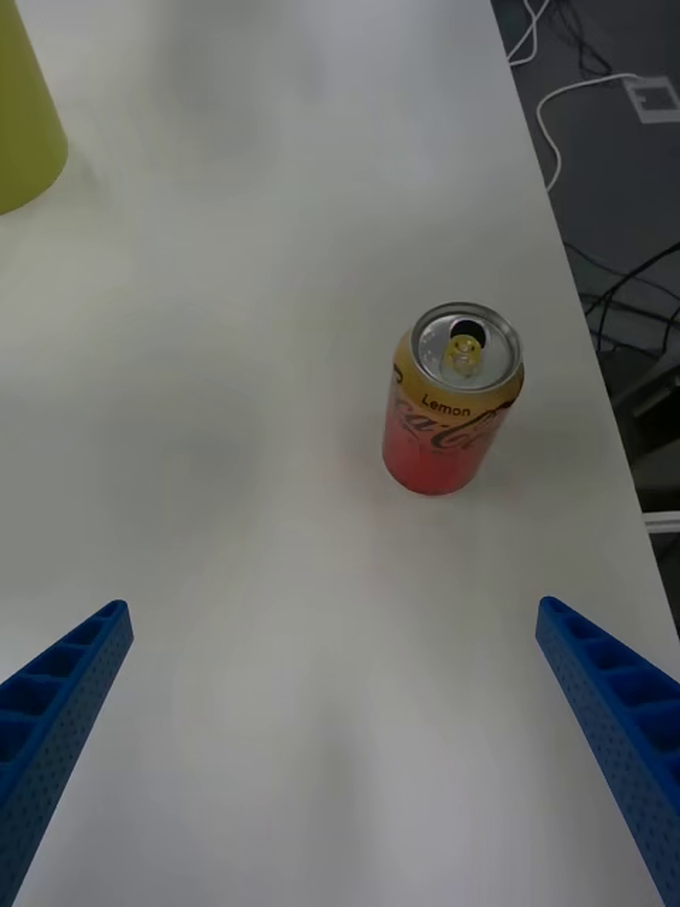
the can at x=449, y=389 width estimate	6.3cm.
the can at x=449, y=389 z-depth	26.2cm.
